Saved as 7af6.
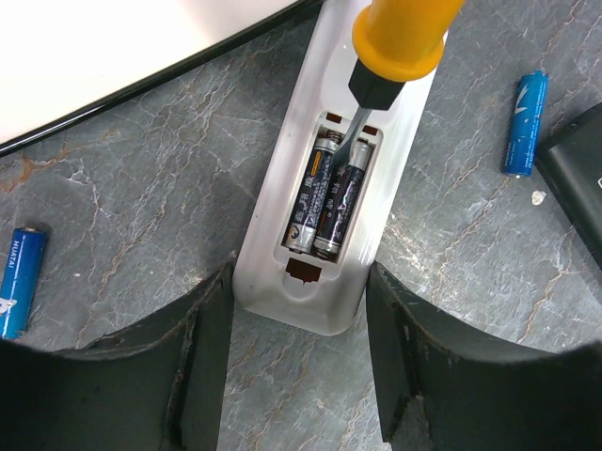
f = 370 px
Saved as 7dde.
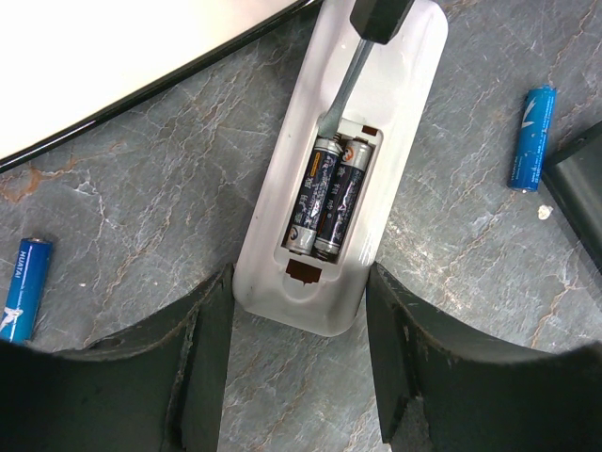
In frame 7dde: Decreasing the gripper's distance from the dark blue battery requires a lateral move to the right.
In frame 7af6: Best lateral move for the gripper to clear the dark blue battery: left.
